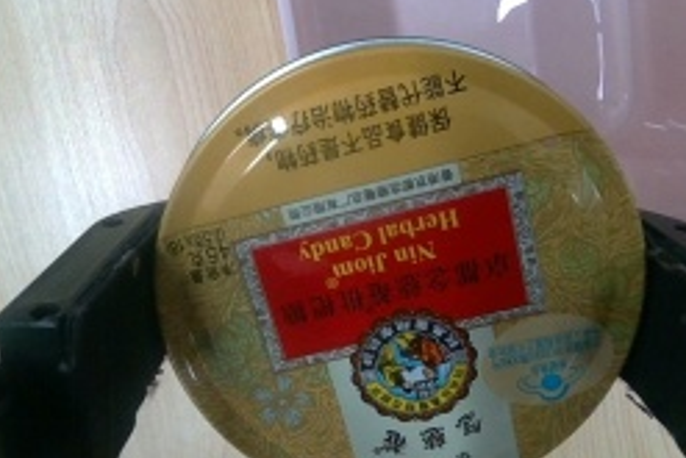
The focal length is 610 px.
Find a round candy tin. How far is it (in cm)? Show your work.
Location: (398, 265)
Edge pixels: (159, 270), (642, 270)
Size in pixels = 642 - 159 = 483 px
Physical size ≈ 6.7 cm
Distance from the camera = focal length · physical size / size in pixels = 610 · 6.7 / 483 = 8.5 cm
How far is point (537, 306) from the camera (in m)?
0.083
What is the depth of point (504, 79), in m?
0.076
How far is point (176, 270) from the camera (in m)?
0.084
